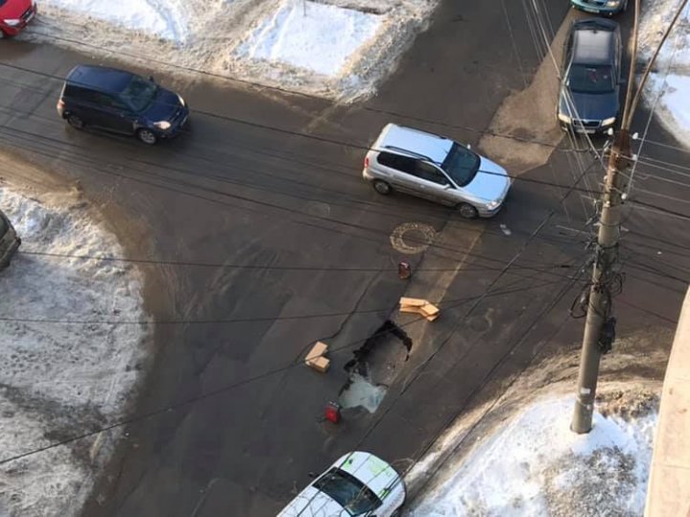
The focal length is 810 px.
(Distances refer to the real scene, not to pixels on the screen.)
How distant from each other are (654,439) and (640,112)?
11363 millimetres

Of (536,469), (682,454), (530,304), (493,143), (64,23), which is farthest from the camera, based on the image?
(64,23)

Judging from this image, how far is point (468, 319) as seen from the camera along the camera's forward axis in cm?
1835

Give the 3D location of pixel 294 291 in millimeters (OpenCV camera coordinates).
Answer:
(-1208, 775, 19171)

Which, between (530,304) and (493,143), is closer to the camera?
(530,304)

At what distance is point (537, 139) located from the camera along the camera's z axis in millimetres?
22206

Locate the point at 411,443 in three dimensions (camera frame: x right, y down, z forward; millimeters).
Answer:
(1349, 3772, 16438)

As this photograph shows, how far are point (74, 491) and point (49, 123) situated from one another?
1200 centimetres

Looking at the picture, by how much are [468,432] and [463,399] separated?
82cm

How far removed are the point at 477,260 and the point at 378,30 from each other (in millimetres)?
10250

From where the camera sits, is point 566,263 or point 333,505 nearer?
point 333,505

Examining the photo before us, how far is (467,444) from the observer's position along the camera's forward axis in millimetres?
16251

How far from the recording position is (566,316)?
60.0 ft

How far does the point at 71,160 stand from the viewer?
74.6 feet

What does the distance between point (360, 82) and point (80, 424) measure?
12.9 m

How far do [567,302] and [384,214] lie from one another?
16.7 feet

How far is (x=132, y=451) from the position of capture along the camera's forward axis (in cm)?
1672

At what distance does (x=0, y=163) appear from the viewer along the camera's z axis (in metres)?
22.7

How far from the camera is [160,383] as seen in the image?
1775 cm

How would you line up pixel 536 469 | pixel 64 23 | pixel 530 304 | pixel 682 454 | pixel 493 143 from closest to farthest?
pixel 682 454 → pixel 536 469 → pixel 530 304 → pixel 493 143 → pixel 64 23

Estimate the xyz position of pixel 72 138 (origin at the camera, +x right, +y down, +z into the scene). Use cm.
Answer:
(-788, -347, 2334)

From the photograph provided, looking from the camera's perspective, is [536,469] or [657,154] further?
[657,154]

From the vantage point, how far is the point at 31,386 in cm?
1775
